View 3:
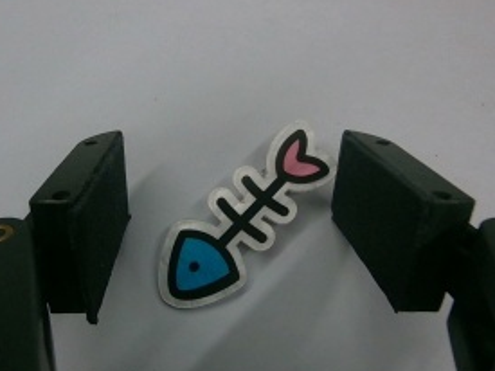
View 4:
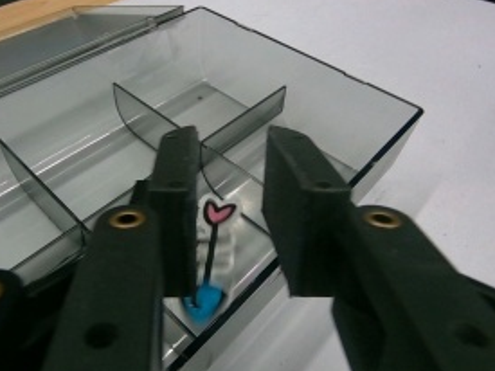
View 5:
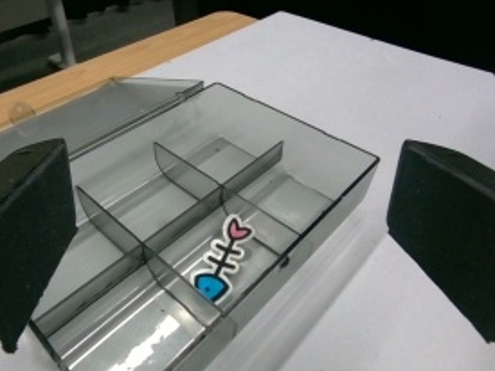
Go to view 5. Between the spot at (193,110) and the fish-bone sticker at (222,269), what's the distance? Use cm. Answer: 11.8 centimeters
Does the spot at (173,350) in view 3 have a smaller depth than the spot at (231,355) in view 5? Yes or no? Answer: Yes
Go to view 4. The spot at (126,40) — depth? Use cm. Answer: 17.9 centimeters
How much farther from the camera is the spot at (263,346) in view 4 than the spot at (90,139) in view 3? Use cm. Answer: 4.9 centimeters
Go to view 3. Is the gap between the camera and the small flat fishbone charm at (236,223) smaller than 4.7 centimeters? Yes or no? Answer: No
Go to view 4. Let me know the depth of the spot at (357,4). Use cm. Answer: 32.8 centimeters
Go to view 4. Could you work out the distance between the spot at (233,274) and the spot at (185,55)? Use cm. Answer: 12.6 centimeters
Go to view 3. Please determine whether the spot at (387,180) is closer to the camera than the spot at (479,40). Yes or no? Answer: Yes
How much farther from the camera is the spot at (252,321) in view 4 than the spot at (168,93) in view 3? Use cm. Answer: 2.2 centimeters
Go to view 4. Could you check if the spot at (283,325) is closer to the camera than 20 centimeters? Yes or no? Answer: Yes
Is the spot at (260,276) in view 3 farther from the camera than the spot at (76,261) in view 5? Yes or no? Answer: No
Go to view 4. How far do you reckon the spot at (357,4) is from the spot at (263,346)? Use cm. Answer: 29.3 centimeters
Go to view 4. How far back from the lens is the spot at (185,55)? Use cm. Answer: 21.1 centimeters
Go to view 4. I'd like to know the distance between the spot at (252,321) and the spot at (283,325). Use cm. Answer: 1.1 centimeters
